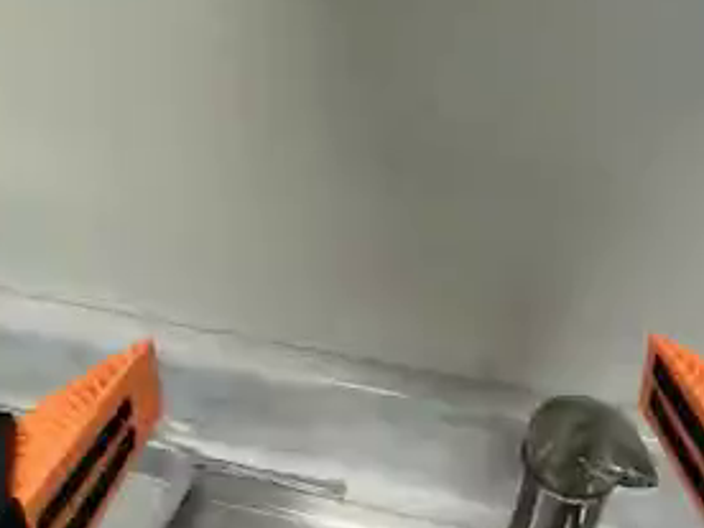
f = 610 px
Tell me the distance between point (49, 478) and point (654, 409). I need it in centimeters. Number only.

15.2

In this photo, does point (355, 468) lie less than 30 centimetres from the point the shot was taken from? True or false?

false

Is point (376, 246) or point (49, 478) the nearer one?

point (49, 478)

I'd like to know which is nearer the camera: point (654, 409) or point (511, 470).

point (654, 409)

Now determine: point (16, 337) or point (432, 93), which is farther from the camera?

point (16, 337)

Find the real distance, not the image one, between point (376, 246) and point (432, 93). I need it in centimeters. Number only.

11.2

